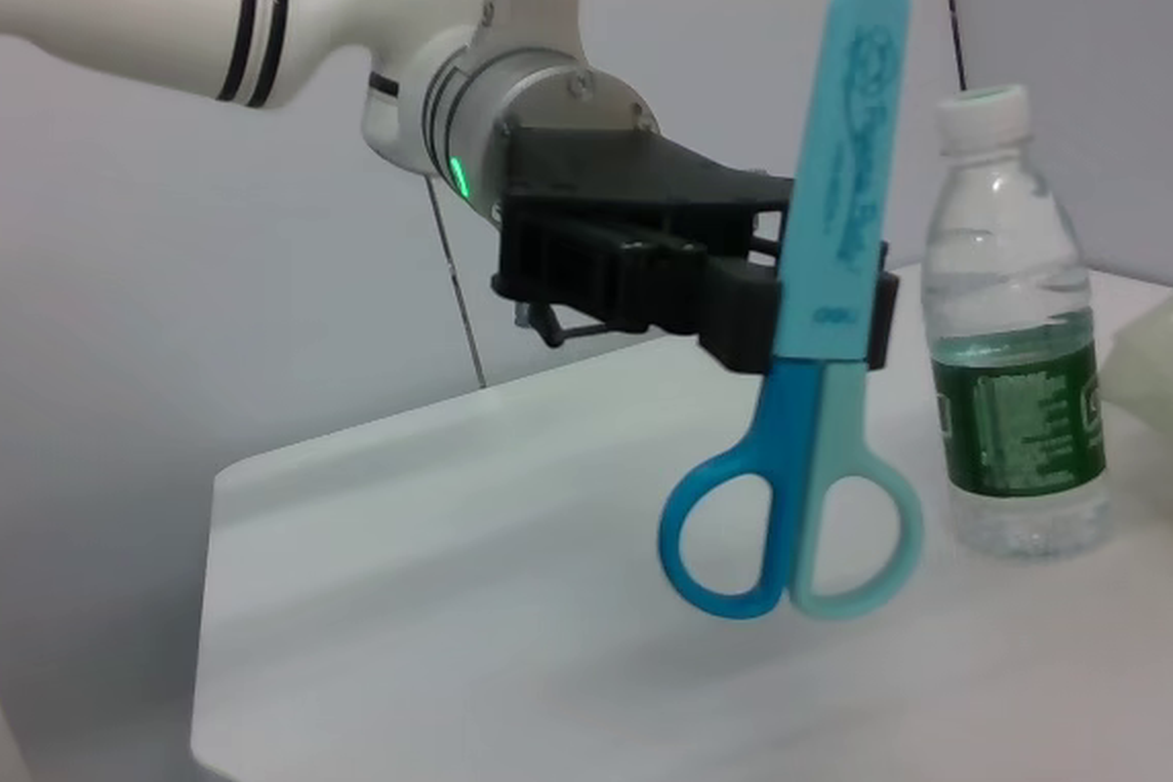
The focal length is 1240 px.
the bottle seen at [1009, 362] overall length (cm) = 17.9
lens-to-scissors seen at [817, 300] distance (cm) = 30.9
range the scissors seen at [817, 300] to the bottle seen at [1009, 362] (cm) = 18.7
